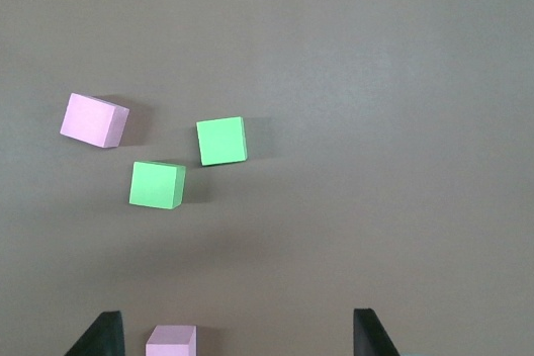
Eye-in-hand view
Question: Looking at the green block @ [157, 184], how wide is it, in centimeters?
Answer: roughly 7.1 cm

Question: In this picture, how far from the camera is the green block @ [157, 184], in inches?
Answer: roughly 21.1 in

